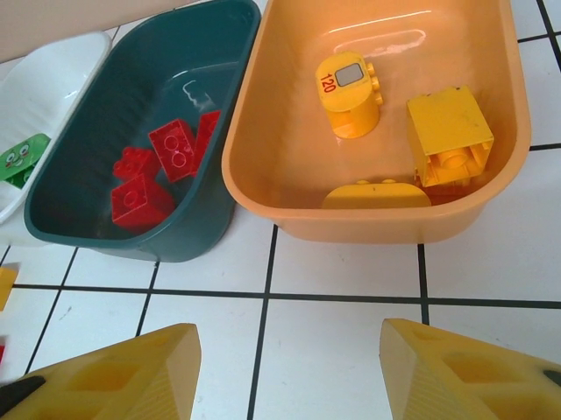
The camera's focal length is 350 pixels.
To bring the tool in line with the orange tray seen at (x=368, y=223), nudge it right.
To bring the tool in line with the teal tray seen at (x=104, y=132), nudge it left.
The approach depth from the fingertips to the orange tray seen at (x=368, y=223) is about 3.4 inches.
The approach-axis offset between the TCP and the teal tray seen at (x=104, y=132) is 10.2 inches.
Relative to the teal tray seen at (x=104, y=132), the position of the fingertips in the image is lower.
